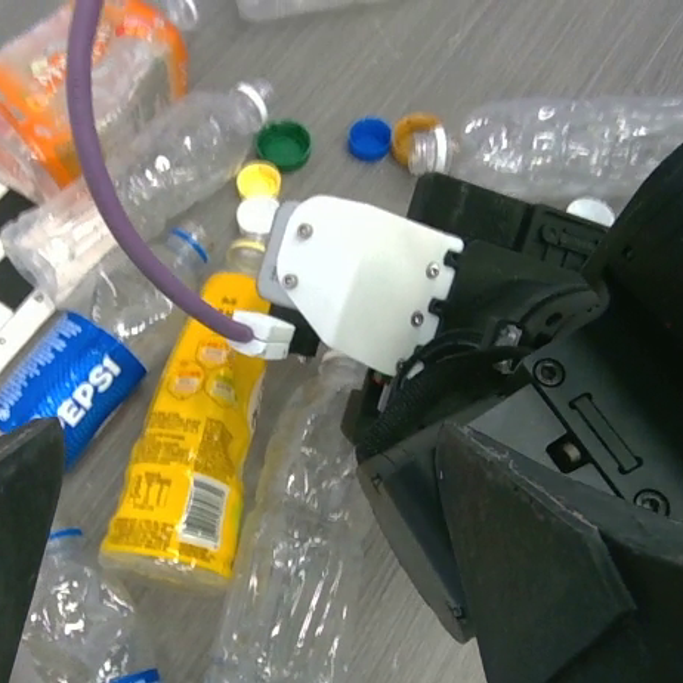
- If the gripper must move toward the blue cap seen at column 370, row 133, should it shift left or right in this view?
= right
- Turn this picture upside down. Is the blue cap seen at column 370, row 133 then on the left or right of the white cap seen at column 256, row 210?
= left
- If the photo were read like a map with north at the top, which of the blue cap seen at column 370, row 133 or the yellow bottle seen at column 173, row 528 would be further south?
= the yellow bottle
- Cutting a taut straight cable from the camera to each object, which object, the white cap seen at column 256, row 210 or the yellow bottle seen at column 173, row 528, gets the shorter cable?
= the yellow bottle
